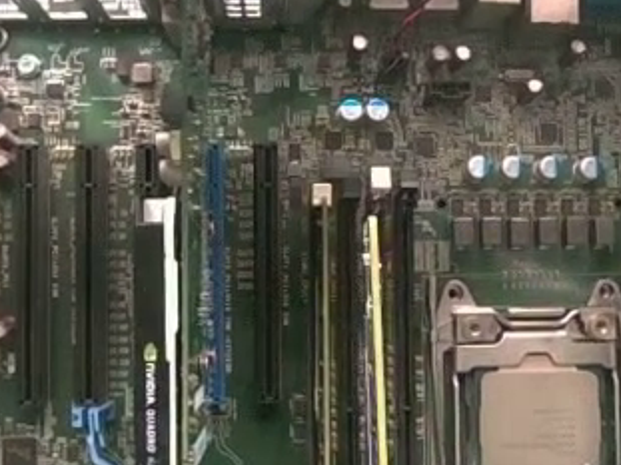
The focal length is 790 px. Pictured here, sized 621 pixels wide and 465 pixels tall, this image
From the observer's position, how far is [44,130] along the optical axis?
0.28 metres

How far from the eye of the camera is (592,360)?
27.8 centimetres

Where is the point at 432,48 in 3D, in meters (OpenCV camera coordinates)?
(0.044, -0.065, 0.284)

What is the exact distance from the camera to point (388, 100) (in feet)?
0.95

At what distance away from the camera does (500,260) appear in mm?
286

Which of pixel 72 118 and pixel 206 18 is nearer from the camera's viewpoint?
pixel 206 18

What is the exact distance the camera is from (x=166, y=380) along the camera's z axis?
0.690 feet

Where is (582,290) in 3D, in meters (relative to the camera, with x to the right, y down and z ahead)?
(0.099, 0.021, 0.286)

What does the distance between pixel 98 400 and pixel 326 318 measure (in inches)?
3.30

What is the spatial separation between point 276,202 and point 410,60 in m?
0.07

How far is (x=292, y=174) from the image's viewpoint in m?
0.28

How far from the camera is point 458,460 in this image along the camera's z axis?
0.28 meters

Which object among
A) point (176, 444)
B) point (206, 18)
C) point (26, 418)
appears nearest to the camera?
point (176, 444)

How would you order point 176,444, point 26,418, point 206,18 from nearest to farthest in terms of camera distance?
point 176,444, point 206,18, point 26,418

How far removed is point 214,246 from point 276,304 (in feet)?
0.10

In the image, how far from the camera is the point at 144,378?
211 mm

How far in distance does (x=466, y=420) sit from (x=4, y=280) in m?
0.17

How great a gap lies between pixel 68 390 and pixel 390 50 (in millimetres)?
166

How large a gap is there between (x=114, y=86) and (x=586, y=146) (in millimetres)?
173

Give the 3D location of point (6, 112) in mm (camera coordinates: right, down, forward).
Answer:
(-107, -42, 283)

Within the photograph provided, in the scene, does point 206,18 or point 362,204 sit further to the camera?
point 362,204

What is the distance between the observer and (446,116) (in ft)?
0.95

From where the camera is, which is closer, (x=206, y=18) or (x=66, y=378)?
(x=206, y=18)
